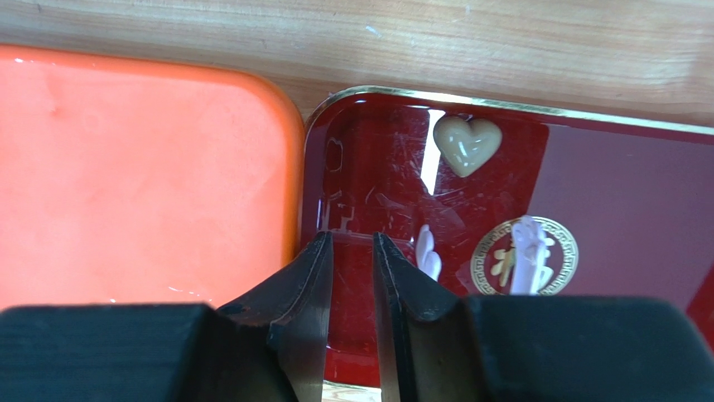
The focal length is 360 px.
[request] Give an estimate of the distance between pixel column 21, row 201 and pixel column 608, row 137. Measure in metres.
[reply] Approximately 0.250 meters.
[request] Camera-to-pixel column 539, row 354 range? Measure in metres.
[reply] Roughly 0.030 meters.
[request] Please compute the straight-line distance between pixel column 576, row 100 and pixel column 110, row 247. Measure in metres.
[reply] Looks like 0.208 meters.
[request] Looking at this photo, would you say pixel column 576, row 100 is nearer to the camera than pixel column 21, row 201? True or false?
[reply] false
